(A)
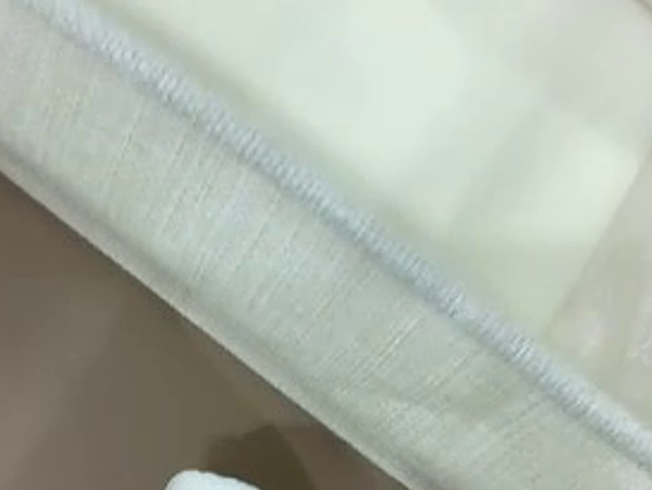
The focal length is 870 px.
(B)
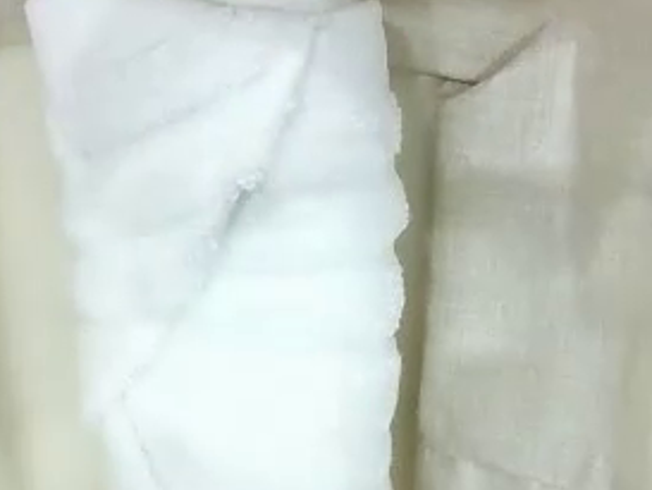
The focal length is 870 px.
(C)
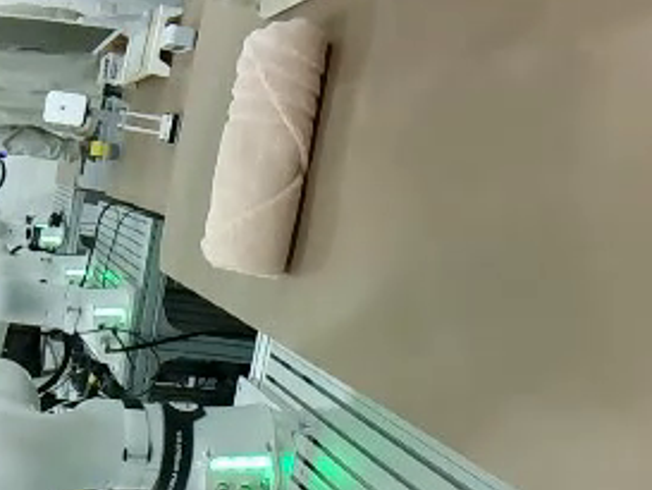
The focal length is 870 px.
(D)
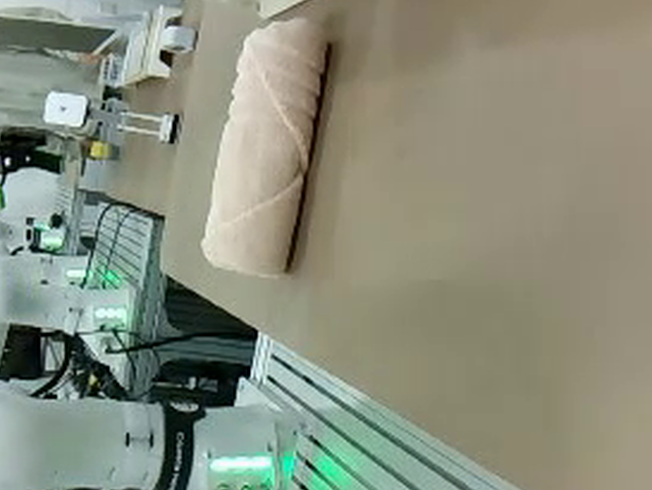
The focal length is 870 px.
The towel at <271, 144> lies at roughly 70.2 cm from the camera.
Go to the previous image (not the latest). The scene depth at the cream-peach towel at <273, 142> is 70.1 cm.
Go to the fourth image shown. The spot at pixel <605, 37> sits 40.5 cm from the camera.
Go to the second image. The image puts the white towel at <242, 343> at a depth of 18.6 cm.
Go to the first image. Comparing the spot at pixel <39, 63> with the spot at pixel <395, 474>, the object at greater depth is the spot at pixel <395, 474>.
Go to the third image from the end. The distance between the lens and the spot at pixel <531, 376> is 24.1 cm.
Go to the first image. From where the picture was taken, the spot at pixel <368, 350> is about 18.4 cm away.
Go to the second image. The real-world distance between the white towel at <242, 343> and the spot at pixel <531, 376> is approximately 9.5 cm.
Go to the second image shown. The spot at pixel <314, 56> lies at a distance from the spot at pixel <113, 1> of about 4.2 cm.
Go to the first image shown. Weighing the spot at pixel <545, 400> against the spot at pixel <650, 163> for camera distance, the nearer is the spot at pixel <545, 400>.
